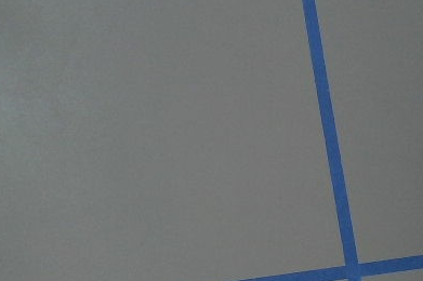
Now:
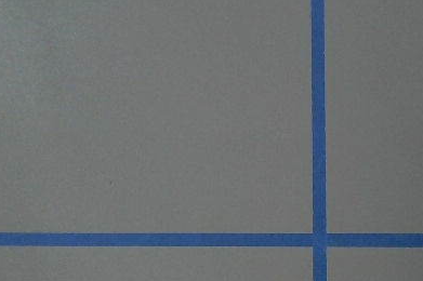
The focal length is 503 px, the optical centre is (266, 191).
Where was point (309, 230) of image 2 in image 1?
[342, 263]
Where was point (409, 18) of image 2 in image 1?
[406, 44]
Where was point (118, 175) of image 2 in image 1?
[148, 236]
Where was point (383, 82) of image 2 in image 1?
[391, 109]
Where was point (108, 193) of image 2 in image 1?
[141, 255]
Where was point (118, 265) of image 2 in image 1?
out of view
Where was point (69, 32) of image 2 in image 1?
[80, 105]
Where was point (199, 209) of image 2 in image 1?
[231, 257]
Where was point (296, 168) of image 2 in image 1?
[320, 204]
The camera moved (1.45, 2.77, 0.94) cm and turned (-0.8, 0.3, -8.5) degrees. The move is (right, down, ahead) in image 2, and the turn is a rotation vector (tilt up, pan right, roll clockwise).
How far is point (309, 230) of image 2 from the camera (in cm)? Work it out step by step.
Same point in image 1: (342, 263)
Lens distortion: small
Corrected for the turn = (342, 263) rotated by (0.8, -0.3, 8.5) degrees = (328, 266)
Disparity in y = 266 - 230 = 36 px
Pixels from centre = 266 - 191 = 75 px
Depth = (focal length · move down - pixels from centre · move ahead) / disparity = (503 · 2.77 - 75 · 0.94) / 36 = (1393.31 - 70.5) / 36 = 1322.81 / 36 = 36.7 cm
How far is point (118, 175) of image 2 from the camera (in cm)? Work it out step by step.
Same point in image 1: (148, 236)
Lens distortion: small
Corrected for the turn = (148, 236) rotated by (0.8, -0.3, 8.5) degrees = (140, 211)
Disparity in y = 211 - 175 = 36 px
Pixels from centre = 211 - 191 = 20 px
Depth = (focal length · move down - pixels from centre · move ahead) / disparity = (503 · 2.77 - 20 · 0.94) / 36 = (1393.31 - 18.8) / 36 = 1374.51 / 36 = 38.2 cm
